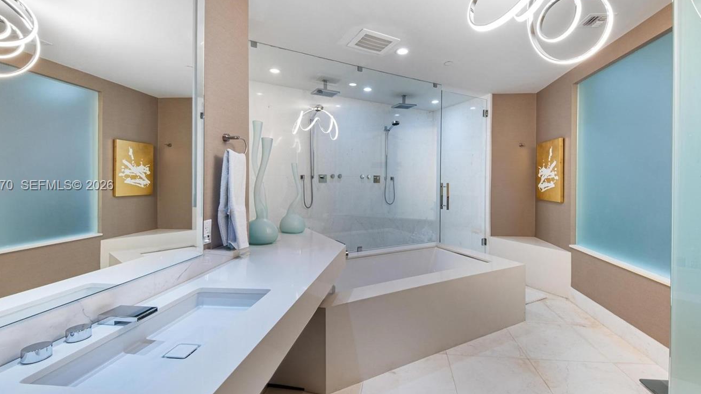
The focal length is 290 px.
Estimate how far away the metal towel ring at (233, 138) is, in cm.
159.3
